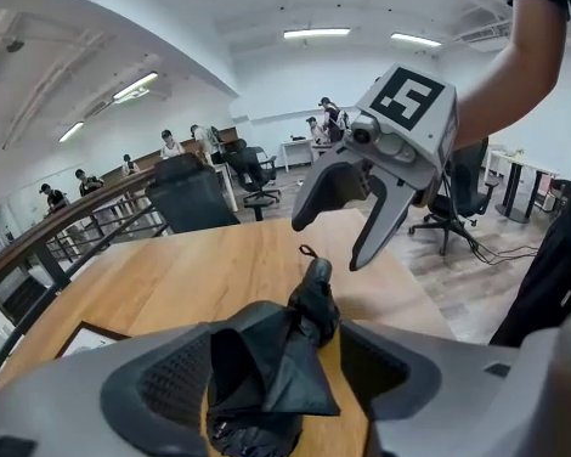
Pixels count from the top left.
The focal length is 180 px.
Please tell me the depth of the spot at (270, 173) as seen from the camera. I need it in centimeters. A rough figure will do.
Roughly 273 centimeters
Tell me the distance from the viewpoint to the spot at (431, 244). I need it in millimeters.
Roughly 1435 millimeters
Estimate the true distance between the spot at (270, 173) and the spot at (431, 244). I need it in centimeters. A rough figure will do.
Roughly 226 centimeters
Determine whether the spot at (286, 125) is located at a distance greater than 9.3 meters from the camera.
Nope
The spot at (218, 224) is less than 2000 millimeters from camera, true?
Yep
